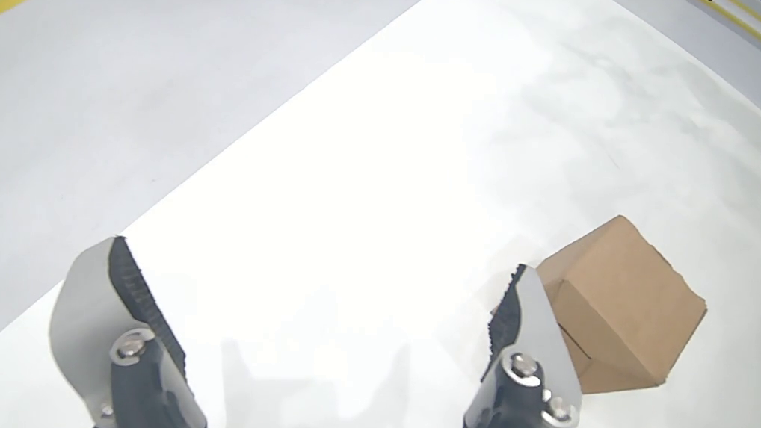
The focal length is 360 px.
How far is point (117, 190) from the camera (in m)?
0.962
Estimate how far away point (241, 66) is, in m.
1.223
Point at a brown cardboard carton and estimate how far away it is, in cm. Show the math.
Pixel: (626, 316)
Opposite edges: (599, 228), (658, 384)
Span in pixels = sqrt((658 - 599)**2 + (384 - 228)**2) = 167 px
Physical span ~ 10.0 cm
Distance = focal length * physical span / span in pixels = 360 * 10.0 / 167 = 21.6 cm
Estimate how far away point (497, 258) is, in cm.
30.5
